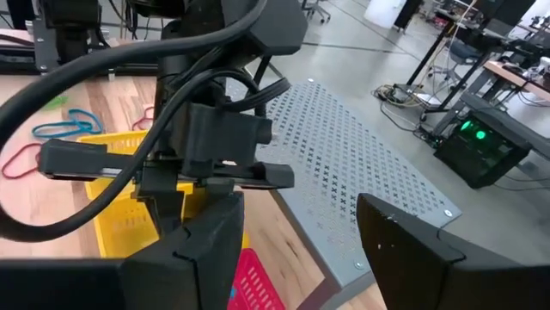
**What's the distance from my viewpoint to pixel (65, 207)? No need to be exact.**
Roughly 36 cm

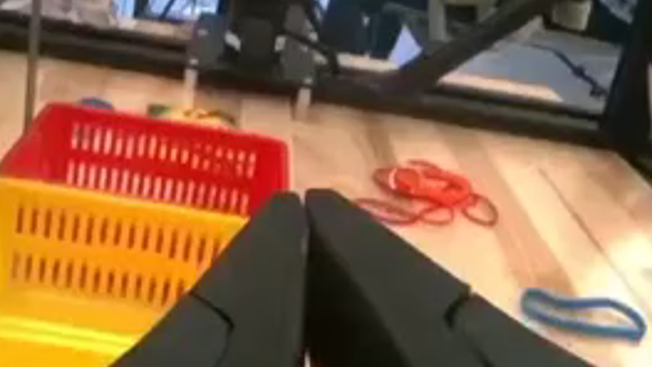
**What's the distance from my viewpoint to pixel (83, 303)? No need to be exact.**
Roughly 40 cm

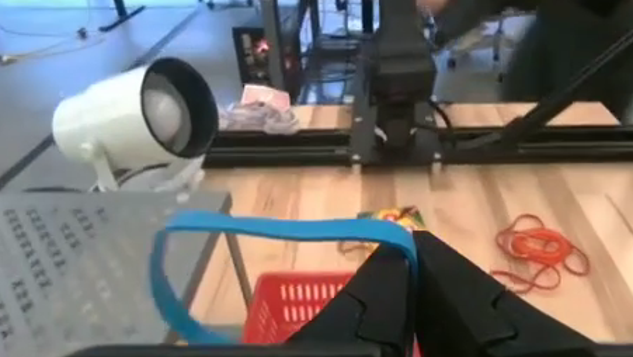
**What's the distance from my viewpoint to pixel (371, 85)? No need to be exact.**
Roughly 55 cm

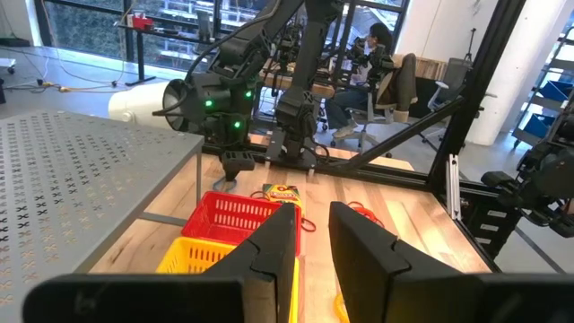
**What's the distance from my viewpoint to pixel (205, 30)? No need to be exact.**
Roughly 361 cm

